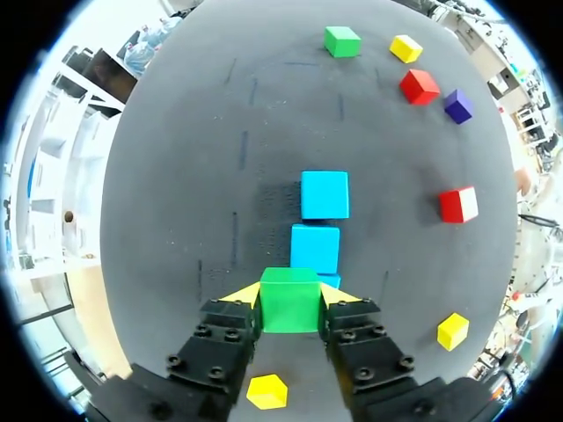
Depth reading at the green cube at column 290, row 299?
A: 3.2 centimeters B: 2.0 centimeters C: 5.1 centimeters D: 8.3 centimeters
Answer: D: 8.3 centimeters
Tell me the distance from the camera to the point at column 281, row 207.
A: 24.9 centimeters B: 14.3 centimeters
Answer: B: 14.3 centimeters
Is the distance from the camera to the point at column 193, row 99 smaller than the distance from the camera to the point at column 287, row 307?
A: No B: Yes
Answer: A: No
